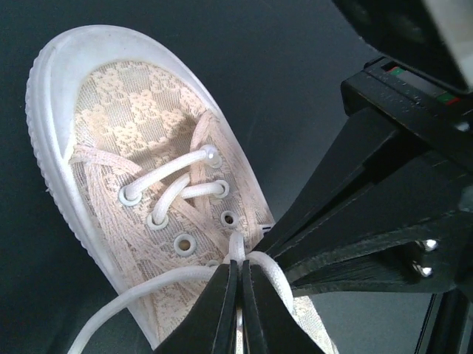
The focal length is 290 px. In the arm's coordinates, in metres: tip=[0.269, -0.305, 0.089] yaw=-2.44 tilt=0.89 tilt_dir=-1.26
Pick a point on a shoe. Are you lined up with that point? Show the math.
Shoe: pixel (151, 182)
Going straight down, the gripper lands at: (178, 282)
Offset right in the image ≈ -0.028 m
Offset up in the image ≈ 0.038 m
Image right, in the arm's axes = (cos(yaw), sin(yaw)) = (cos(-2.44), sin(-2.44)) = (-0.764, -0.645)
Image up, in the arm's axes = (-sin(yaw), cos(yaw)) = (0.645, -0.764)
Move = offset right · image right + offset up · image up = -0.028 · (-0.764, -0.645) + 0.038 · (0.645, -0.764) = (0.046, -0.011) m
New position = tip + move = (0.269, -0.305) + (0.046, -0.011) = (0.315, -0.316) m
Length of the move = √(0.046² + (-0.011)²) = 0.047 m
Lined up (within 0.02 m)? 0.047 ≥ 0.02, so no
